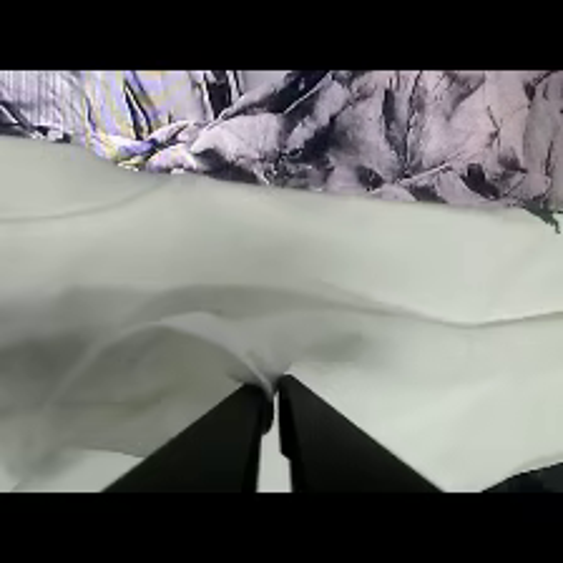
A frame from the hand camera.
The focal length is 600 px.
A straight line from the surface at (385,129) to the surface at (136,134) would be 11.7 centimeters long.
The surface at (343,154) lies at a distance from the surface at (229,114) of about 5.8 centimeters.
A string stretched from the surface at (491,124) to the surface at (508,159) would measure 2.5 centimeters.
The surface at (508,159) sits 32.1 centimeters from the camera.
Relative to the camera, the surface at (491,124) sits at a depth of 30.8 centimeters.
